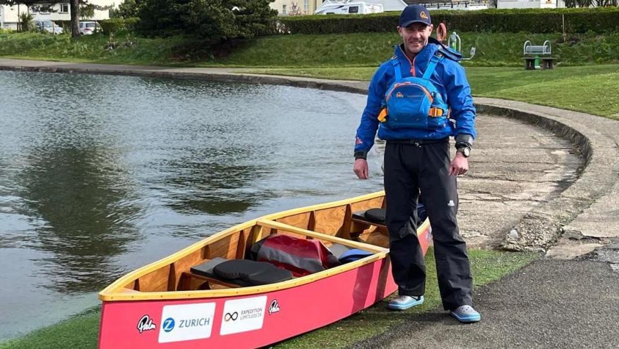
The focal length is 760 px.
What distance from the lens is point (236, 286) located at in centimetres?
472

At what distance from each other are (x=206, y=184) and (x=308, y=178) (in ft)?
5.10

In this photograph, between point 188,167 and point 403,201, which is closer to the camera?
point 403,201

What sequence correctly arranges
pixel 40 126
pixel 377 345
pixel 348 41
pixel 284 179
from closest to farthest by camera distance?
1. pixel 377 345
2. pixel 284 179
3. pixel 40 126
4. pixel 348 41

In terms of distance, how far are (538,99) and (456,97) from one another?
14.8 m

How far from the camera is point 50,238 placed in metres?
8.38

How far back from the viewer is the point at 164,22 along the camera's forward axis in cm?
3866

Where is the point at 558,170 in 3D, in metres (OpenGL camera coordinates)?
(3.57, 0.05, -10.93)

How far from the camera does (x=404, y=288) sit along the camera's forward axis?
17.3ft

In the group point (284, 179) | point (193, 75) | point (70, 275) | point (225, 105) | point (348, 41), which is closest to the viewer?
point (70, 275)

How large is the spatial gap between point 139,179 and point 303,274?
22.1ft

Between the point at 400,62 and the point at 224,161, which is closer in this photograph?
the point at 400,62

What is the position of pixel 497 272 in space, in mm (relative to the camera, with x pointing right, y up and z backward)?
(1472, -767, -5977)

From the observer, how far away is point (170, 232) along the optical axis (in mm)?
8633

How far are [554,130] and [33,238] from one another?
1025 cm

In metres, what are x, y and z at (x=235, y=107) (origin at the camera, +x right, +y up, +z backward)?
(-2.10, 1.89, -21.53)

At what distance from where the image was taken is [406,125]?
187 inches

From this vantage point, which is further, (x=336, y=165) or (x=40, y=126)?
(x=40, y=126)

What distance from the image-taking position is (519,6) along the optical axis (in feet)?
144

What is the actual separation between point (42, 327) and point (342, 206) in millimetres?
2706

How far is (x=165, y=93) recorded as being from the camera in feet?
83.4

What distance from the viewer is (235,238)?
564 cm

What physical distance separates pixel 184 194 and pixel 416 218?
19.6 ft
